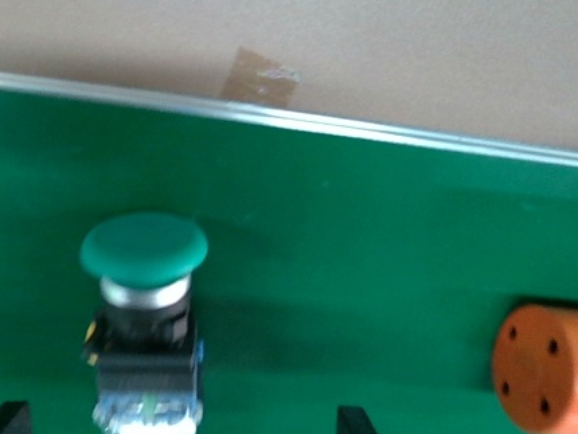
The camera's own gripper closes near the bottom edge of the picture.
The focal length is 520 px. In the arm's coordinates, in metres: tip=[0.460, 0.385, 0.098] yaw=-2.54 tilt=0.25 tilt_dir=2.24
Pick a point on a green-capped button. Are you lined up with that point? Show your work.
Green-capped button: pixel (145, 250)
Going straight down, the gripper lands at: (188, 413)
Offset right in the image ~ -0.012 m
Offset up in the image ~ 0.051 m
Image right, in the arm's axes = (cos(yaw), sin(yaw)) = (cos(-2.54), sin(-2.54)) = (-0.824, -0.566)
Image up, in the arm's axes = (-sin(yaw), cos(yaw)) = (0.566, -0.824)
Move = offset right * image right + offset up * image up = -0.012 * (-0.824, -0.566) + 0.051 * (0.566, -0.824) = (0.039, -0.035) m
Target = tip + move = (0.460, 0.385) + (0.039, -0.035) = (0.499, 0.350) m
Distance to move = sqrt(0.039**2 + (-0.035)**2) = 0.052 m
Lined up (within 0.02 m)? 0.052 >= 0.02, so no
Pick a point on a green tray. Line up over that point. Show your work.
Green tray: pixel (375, 247)
Going straight down, the gripper lands at: (188, 413)
Offset right in the image ~ 0.065 m
Offset up in the image ~ 0.043 m
Image right, in the arm's axes = (cos(yaw), sin(yaw)) = (cos(-2.54), sin(-2.54)) = (-0.824, -0.566)
Image up, in the arm's axes = (-sin(yaw), cos(yaw)) = (0.566, -0.824)
Move = offset right * image right + offset up * image up = 0.065 * (-0.824, -0.566) + 0.043 * (0.566, -0.824) = (-0.029, -0.072) m
Target = tip + move = (0.460, 0.385) + (-0.029, -0.072) = (0.431, 0.313) m
Distance to move = sqrt((-0.029)**2 + (-0.072)**2) = 0.078 m
Lined up before moving (within 0.02 m)? 0.078 >= 0.02, so no
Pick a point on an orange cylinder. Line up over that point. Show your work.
Orange cylinder: pixel (570, 367)
Going straight down, the gripper lands at: (188, 413)
Offset right in the image ~ 0.127 m
Offset up in the image ~ 0.009 m
Image right, in the arm's axes = (cos(yaw), sin(yaw)) = (cos(-2.54), sin(-2.54)) = (-0.824, -0.566)
Image up, in the arm's axes = (-sin(yaw), cos(yaw)) = (0.566, -0.824)
Move = offset right * image right + offset up * image up = 0.127 * (-0.824, -0.566) + 0.009 * (0.566, -0.824) = (-0.100, -0.079) m
Target = tip + move = (0.460, 0.385) + (-0.100, -0.079) = (0.360, 0.306) m
Distance to move = sqrt((-0.100)**2 + (-0.079)**2) = 0.127 m
Lined up before moving (within 0.02 m)? 0.127 >= 0.02, so no
